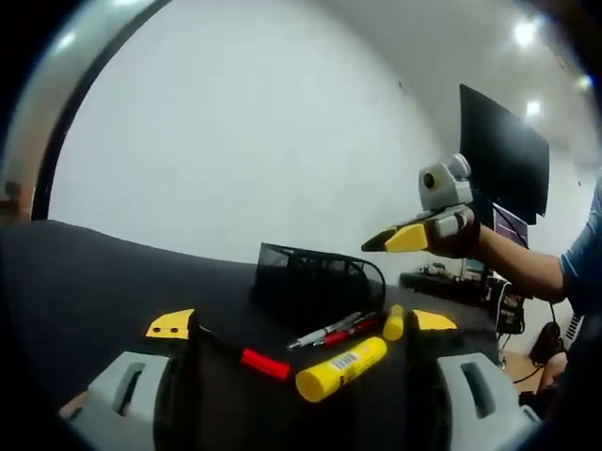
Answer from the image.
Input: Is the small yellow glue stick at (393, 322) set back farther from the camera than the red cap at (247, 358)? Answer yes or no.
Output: Yes.
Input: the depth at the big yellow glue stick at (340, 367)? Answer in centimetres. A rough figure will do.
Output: 12 centimetres.
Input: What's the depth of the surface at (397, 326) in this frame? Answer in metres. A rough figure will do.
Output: 0.23 metres.
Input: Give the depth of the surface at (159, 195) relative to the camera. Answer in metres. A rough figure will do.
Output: 0.44 metres.
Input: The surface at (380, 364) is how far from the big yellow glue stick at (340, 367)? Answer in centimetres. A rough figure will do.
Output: 8 centimetres.
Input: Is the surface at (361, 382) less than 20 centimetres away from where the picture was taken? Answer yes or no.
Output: Yes.
